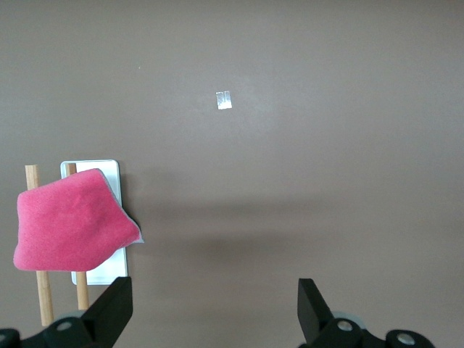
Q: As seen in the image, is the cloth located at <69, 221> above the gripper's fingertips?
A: yes
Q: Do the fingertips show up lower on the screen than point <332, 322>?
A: no
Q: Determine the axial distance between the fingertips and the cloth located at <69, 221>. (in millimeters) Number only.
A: 249
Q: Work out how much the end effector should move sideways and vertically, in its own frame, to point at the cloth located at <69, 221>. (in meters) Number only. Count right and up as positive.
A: (-0.236, -0.026)
